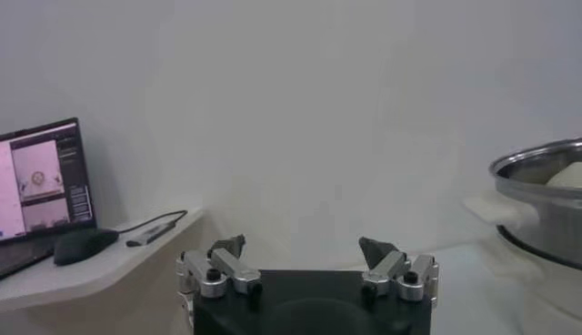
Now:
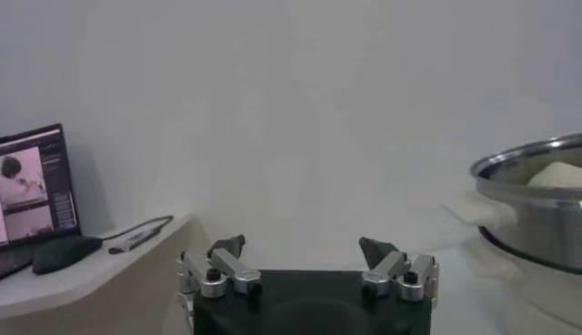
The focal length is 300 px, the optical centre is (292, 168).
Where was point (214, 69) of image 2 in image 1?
[227, 64]
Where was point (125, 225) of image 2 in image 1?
[140, 218]
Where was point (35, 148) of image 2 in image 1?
[52, 142]
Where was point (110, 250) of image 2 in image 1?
[128, 243]
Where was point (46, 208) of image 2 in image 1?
[63, 200]
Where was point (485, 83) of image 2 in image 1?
[501, 80]
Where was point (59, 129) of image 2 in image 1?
[75, 123]
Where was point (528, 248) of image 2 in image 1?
[549, 247]
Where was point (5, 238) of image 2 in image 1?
[22, 230]
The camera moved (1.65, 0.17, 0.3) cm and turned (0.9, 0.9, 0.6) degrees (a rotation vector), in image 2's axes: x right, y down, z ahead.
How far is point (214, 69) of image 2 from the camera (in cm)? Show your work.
Match in image 1: (227, 64)
Lens distortion: small
Corrected for the turn = (227, 64) rotated by (-0.9, -0.9, -0.6) degrees = (221, 70)
Disparity in x = 221 − 214 = 7 px, too small to triangulate
Estimated depth ≈ 64.4 cm
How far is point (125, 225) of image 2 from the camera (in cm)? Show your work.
Match in image 1: (140, 218)
Lens distortion: small
Corrected for the turn = (140, 218) rotated by (-0.9, -0.9, -0.6) degrees = (134, 225)
Disparity in x = 134 − 125 = 9 px, too small to triangulate
Estimated depth ≈ 71.0 cm
